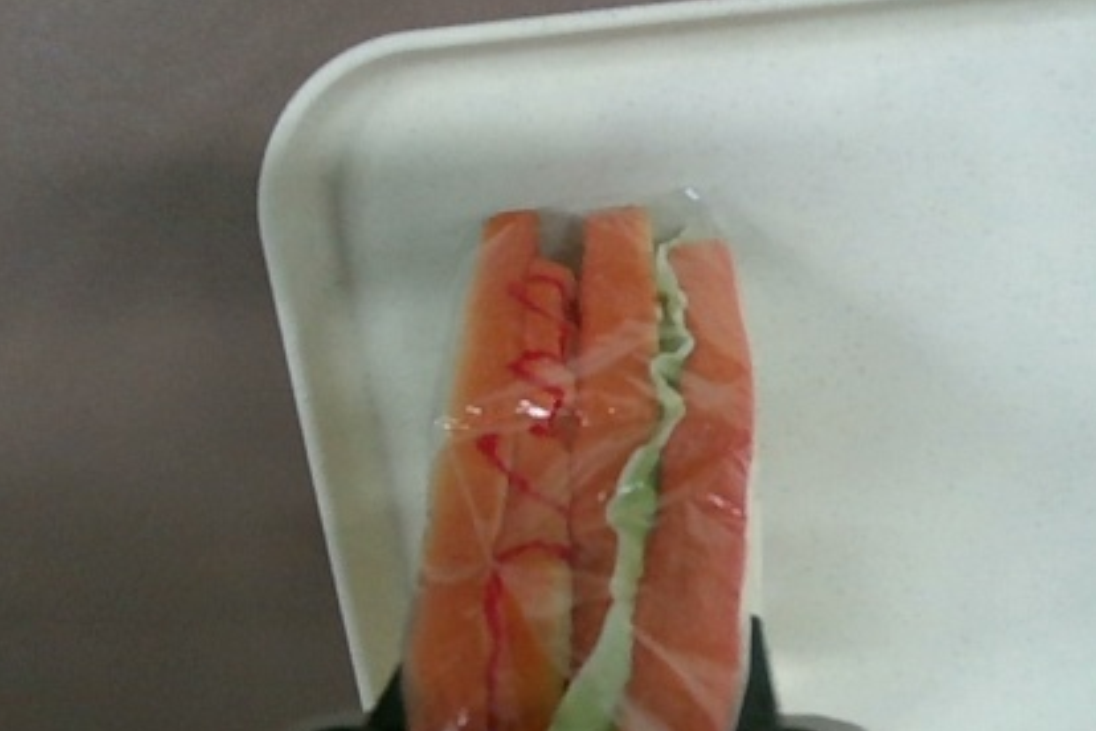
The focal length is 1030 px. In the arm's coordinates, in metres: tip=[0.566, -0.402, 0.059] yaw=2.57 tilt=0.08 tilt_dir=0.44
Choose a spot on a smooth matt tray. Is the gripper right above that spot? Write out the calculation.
Smooth matt tray: pixel (1092, 374)
Going straight down, the gripper lands at: (598, 665)
Error right in the picture ≈ 0.094 m
Error up in the picture ≈ 0.033 m
Picture right, in the arm's axes = (cos(yaw), sin(yaw)) = (cos(2.57), sin(2.57)) = (-0.841, 0.541)
Picture up, in the arm's axes = (-sin(yaw), cos(yaw)) = (-0.541, -0.841)
Move = error right × picture right + error up × picture up = 0.094 × (-0.841, 0.541) + 0.033 × (-0.541, -0.841) = (-0.097, 0.023) m
Goal = tip + move = (0.566, -0.402) + (-0.097, 0.023) = (0.469, -0.379) m
Distance to move = √((-0.097)² + 0.023²) = 0.100 m
Lined up (within 0.02 m)? 0.100 ≥ 0.02, so no
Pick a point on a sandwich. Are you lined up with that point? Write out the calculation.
Sandwich: pixel (589, 546)
Going straight down, the gripper lands at: (598, 665)
Error right in the picture ≈ 0.002 m
Error up in the picture ≈ 0.030 m
Picture right, in the arm's axes = (cos(yaw), sin(yaw)) = (cos(2.57), sin(2.57)) = (-0.841, 0.541)
Picture up, in the arm's axes = (-sin(yaw), cos(yaw)) = (-0.541, -0.841)
Move = error right × picture right + error up × picture up = 0.002 × (-0.841, 0.541) + 0.030 × (-0.541, -0.841) = (-0.018, -0.024) m
Goal = tip + move = (0.566, -0.402) + (-0.018, -0.024) = (0.548, -0.426) m
Distance to move = √((-0.018)² + (-0.024)²) = 0.030 m
Lined up (within 0.02 m)? 0.030 ≥ 0.02, so no
